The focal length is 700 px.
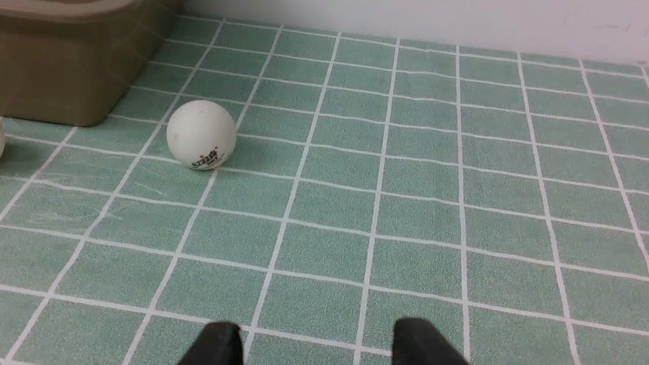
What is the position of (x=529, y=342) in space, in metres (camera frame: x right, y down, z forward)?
(0.094, 0.073, 0.326)

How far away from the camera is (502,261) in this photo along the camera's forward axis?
1.211 ft

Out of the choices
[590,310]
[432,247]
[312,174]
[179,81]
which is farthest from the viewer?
[179,81]

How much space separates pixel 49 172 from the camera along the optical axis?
1.302 feet

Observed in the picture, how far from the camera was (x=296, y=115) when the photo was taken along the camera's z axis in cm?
47.2

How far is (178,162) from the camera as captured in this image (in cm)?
41.5

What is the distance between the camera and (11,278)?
0.327 metres

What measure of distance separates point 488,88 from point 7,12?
13.09 inches

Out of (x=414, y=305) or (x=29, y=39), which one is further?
(x=29, y=39)

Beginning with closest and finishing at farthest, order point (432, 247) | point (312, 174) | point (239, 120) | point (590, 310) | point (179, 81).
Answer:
1. point (590, 310)
2. point (432, 247)
3. point (312, 174)
4. point (239, 120)
5. point (179, 81)

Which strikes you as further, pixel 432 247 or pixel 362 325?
pixel 432 247

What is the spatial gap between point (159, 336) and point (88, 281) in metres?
0.050

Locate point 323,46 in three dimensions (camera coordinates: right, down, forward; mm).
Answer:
(-1, -109, 564)

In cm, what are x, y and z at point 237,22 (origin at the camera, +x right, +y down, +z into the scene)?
(-7.4, -13.5, 59.0)

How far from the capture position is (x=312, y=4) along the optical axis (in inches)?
22.82

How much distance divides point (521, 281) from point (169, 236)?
181 mm

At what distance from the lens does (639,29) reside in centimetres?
56.3

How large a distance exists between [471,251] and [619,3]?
291mm

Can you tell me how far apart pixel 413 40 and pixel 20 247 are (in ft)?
1.190

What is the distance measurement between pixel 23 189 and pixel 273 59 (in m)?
0.224

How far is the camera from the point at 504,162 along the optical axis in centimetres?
44.7

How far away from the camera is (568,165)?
0.451 meters

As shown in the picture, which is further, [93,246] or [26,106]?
[26,106]
